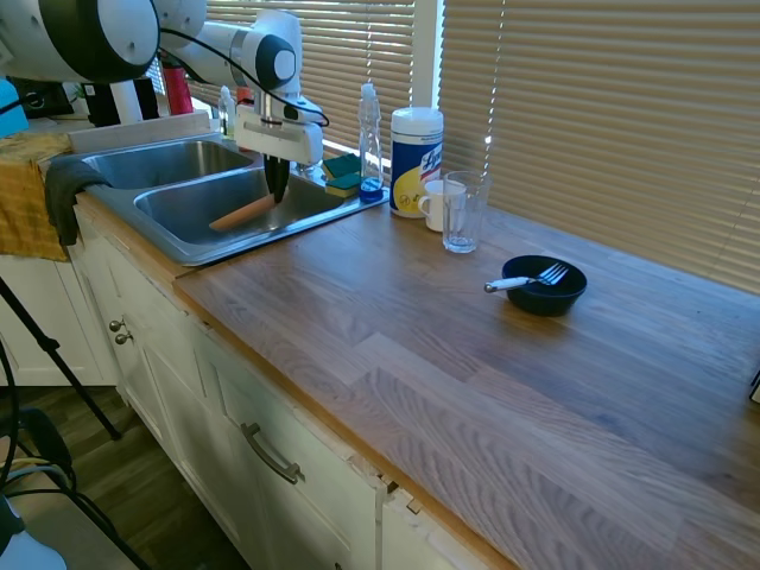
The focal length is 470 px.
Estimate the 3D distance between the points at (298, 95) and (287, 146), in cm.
9.5
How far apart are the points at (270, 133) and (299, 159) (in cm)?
8.4
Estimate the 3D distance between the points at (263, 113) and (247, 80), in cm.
10.6
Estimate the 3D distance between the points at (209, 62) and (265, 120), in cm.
15.3
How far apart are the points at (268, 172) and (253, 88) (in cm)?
20.0
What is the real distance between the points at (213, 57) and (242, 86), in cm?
6.0
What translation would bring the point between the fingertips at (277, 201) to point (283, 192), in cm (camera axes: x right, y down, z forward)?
1.4, -1.6, -0.8
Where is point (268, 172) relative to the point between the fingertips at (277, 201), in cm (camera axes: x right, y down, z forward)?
-1.0, -5.3, -3.1
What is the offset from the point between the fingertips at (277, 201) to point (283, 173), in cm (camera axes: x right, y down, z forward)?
2.1, -4.8, -3.9
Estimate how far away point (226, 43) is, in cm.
74.8
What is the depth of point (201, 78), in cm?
79.8
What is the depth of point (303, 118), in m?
0.848
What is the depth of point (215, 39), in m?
0.751
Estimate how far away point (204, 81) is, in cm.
80.4
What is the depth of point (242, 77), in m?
0.766
